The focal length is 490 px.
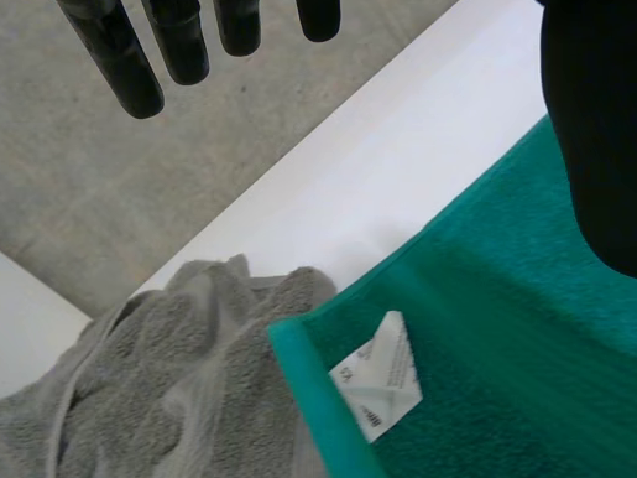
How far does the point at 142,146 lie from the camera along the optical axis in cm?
61.3

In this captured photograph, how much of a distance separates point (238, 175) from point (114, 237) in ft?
0.591

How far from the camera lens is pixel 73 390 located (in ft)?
0.940

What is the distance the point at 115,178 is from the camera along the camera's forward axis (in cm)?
61.9

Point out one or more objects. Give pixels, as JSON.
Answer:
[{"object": "white label", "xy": [381, 377]}]

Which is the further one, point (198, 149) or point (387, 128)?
point (198, 149)

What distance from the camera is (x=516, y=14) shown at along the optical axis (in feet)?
1.485

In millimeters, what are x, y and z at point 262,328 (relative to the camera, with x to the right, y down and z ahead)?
(-31, 50, 272)

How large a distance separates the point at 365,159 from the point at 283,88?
237 millimetres

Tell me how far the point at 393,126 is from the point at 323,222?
0.412 ft

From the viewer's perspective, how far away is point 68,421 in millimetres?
277

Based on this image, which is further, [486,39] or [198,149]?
[198,149]

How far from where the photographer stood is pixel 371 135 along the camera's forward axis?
0.482 meters

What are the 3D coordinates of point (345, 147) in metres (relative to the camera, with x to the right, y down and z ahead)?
(0.029, -0.096, 0.507)

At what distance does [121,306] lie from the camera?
0.346m

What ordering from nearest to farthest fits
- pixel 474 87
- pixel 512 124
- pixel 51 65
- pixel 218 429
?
pixel 218 429
pixel 512 124
pixel 474 87
pixel 51 65

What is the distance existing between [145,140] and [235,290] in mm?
346

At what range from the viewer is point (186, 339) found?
297 mm
